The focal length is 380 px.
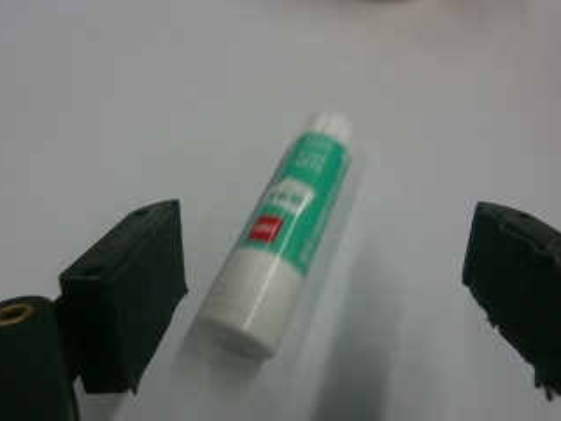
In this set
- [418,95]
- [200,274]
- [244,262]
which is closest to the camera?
[244,262]

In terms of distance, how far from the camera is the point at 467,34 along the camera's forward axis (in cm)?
23.9

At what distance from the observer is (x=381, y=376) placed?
0.402 ft

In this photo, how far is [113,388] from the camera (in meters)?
0.07

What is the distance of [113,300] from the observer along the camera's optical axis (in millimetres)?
66

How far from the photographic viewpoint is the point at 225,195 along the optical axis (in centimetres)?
16.1

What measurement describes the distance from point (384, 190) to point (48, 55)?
0.19 meters

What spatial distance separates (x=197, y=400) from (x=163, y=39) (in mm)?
193

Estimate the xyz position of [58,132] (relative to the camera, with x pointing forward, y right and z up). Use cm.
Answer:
(17.7, -10.2, 3.6)

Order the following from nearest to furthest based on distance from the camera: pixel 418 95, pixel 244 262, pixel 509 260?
1. pixel 509 260
2. pixel 244 262
3. pixel 418 95

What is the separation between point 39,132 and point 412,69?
196 mm

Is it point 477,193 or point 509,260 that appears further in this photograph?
point 477,193

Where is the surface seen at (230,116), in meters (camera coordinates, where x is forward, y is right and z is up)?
(0.187, -0.024, 0.046)

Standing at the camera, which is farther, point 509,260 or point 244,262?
point 244,262

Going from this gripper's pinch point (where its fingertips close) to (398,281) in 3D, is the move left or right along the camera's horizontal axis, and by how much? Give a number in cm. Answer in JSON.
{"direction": "right", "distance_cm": 3.2}

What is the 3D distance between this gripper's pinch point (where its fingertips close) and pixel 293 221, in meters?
0.02

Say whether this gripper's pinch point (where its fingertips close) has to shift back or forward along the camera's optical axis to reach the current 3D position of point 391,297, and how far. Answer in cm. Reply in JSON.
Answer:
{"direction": "forward", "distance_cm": 2.5}

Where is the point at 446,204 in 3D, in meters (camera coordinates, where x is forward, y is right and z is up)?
(0.162, 0.072, 0.003)

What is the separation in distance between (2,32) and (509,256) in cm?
27.1

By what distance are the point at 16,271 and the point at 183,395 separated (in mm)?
77

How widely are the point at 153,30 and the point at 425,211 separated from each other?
18.4 cm

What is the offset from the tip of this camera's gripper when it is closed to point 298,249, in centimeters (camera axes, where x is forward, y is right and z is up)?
(1.0, -0.6, -0.5)

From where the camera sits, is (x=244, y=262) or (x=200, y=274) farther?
(x=200, y=274)

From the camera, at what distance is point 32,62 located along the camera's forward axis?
0.669ft

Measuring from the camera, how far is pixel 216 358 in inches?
4.88

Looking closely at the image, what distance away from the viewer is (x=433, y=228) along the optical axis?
15.5 cm

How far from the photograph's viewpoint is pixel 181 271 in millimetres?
101
